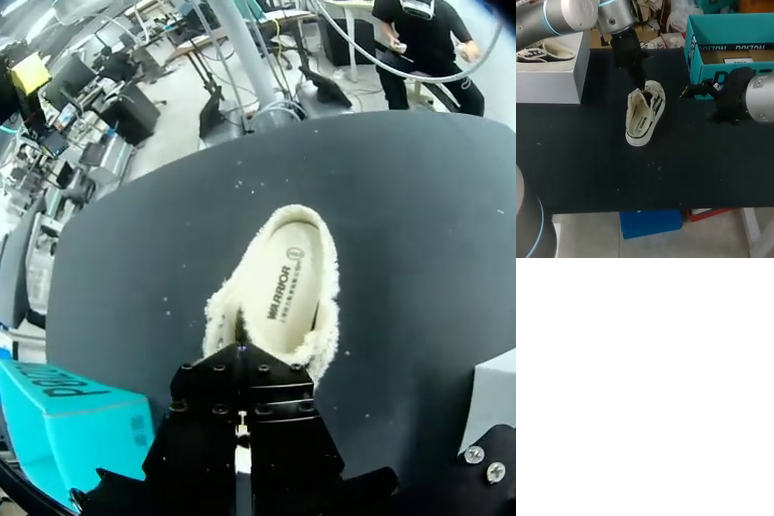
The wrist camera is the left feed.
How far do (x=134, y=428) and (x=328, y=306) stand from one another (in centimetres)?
27.2

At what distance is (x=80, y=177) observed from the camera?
162.7cm

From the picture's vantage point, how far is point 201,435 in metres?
0.052

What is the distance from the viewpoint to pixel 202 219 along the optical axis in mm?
297

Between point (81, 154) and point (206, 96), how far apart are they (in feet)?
4.297

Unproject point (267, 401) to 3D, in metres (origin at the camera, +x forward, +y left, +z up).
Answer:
(0.071, -0.004, -0.052)

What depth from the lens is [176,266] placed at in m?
0.286

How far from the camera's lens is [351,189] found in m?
0.247

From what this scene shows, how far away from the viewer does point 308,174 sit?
0.270 meters

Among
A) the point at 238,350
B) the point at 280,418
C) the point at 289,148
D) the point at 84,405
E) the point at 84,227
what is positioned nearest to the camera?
the point at 280,418

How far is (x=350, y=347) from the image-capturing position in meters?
0.198

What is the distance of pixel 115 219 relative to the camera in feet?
1.217

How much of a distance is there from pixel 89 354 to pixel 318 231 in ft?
1.352

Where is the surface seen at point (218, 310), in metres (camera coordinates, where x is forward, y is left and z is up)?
(0.141, 0.025, -0.033)

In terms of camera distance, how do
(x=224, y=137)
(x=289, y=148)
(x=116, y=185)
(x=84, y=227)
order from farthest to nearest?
(x=116, y=185) → (x=224, y=137) → (x=84, y=227) → (x=289, y=148)

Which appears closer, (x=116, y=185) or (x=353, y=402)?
(x=353, y=402)

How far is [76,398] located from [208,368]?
0.241 m

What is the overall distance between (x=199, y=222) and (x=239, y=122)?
92.6 centimetres

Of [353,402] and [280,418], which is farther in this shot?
[353,402]

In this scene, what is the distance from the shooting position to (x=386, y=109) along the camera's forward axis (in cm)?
112.4

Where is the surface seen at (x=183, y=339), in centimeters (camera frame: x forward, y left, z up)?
(25.1, 8.9, -9.8)

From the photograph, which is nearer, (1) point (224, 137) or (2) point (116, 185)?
(1) point (224, 137)

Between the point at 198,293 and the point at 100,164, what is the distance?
1860 millimetres
